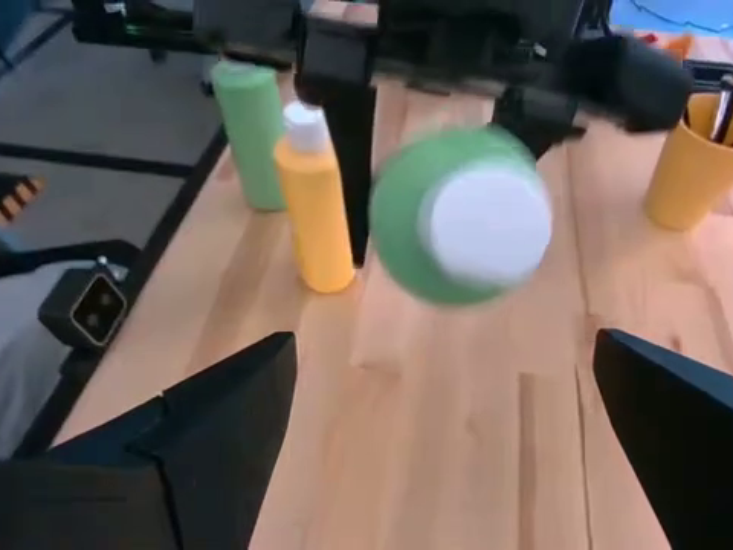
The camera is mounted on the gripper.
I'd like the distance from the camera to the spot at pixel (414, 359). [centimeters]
The z-distance from the camera to the spot at pixel (414, 359) is 38 centimetres.

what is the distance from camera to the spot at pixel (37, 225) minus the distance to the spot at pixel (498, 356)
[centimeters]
Depth-wise, the spot at pixel (37, 225) exceeds the spot at pixel (498, 356) by 124 centimetres.

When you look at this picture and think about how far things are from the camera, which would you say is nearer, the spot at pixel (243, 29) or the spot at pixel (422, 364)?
Looking at the spot at pixel (243, 29) and the spot at pixel (422, 364), what sits nearer the lens is the spot at pixel (243, 29).

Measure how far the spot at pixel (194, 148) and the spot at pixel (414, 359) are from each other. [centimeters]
The real-world distance between the spot at pixel (194, 148) and the spot at pixel (414, 359) is approximately 167 centimetres.

